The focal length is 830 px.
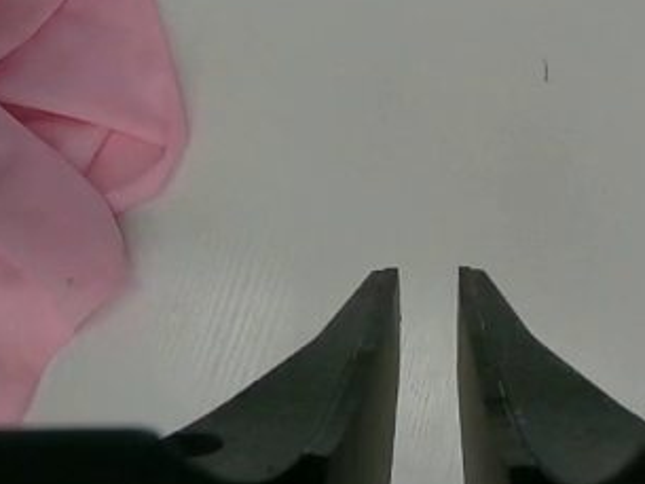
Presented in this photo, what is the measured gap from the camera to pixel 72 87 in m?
0.488

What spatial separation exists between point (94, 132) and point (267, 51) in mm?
110

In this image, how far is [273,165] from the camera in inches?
19.37

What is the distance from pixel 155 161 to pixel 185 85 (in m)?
0.049

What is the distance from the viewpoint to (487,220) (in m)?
0.491

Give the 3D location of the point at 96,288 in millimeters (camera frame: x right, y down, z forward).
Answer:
(-124, 25, 481)

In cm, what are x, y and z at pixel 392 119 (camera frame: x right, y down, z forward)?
(4.3, -7.4, 49.6)

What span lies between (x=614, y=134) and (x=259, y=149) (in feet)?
0.725

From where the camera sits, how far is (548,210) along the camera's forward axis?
49.4 centimetres

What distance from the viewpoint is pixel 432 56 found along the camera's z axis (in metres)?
0.501

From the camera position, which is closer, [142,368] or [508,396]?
[508,396]

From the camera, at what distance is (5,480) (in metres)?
0.036

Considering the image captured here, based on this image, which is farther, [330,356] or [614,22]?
[614,22]

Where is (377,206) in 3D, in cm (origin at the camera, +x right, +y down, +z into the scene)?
(3.3, -2.2, 49.1)

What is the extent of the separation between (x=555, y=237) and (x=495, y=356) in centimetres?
40.8

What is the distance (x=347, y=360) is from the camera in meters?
0.102

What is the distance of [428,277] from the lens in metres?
0.487

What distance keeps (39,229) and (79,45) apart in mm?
108

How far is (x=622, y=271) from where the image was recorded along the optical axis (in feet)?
1.612

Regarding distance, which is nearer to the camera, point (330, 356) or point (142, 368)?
point (330, 356)

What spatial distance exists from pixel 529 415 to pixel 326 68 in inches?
17.05
